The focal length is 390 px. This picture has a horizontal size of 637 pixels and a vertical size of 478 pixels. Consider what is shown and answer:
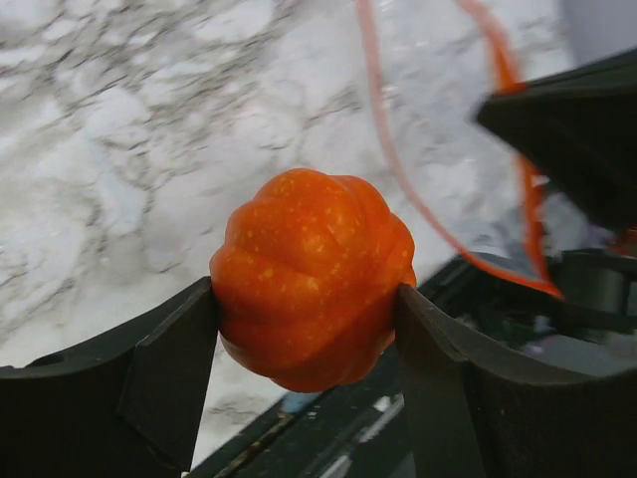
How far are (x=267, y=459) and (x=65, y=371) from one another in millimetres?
319

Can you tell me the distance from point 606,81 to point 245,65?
0.817ft

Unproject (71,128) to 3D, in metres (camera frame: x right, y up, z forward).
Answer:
(-0.164, 0.075, 0.253)

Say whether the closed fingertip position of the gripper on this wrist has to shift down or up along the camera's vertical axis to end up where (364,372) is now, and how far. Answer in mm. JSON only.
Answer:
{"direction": "down", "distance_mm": 29}

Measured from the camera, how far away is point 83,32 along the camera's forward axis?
254mm

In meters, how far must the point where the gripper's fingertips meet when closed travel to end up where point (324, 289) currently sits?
0.030

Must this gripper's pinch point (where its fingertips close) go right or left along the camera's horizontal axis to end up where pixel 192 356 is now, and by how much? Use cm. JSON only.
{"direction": "left", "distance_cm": 3.1}

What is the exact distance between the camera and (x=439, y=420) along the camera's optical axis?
8.6cm

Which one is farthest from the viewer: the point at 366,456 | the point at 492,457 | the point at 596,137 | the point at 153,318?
the point at 366,456

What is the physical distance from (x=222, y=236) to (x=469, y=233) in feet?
0.936

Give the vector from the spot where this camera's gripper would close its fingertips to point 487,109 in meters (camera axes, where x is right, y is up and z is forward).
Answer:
(0.086, 0.083, 0.036)

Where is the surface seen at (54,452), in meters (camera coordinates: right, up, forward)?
(-0.042, -0.033, 0.060)

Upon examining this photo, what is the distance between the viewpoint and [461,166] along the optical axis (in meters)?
0.436

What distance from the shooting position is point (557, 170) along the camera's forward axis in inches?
6.98

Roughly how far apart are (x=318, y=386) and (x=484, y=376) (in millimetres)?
80

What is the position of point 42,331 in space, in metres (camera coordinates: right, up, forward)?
(-0.182, -0.057, 0.251)

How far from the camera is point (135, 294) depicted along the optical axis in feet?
0.911

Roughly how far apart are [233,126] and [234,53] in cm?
5.8

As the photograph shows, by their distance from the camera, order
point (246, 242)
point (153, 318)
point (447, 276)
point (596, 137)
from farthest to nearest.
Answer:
1. point (447, 276)
2. point (596, 137)
3. point (246, 242)
4. point (153, 318)

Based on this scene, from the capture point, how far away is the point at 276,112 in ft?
1.063

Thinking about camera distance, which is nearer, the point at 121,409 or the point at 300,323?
the point at 121,409

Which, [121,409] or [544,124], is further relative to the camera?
[544,124]

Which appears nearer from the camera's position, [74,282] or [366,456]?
[74,282]

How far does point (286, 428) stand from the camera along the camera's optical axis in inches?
13.65

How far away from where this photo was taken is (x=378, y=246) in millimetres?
138

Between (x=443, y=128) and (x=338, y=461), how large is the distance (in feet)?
1.163

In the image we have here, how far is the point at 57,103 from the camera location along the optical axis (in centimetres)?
24.9
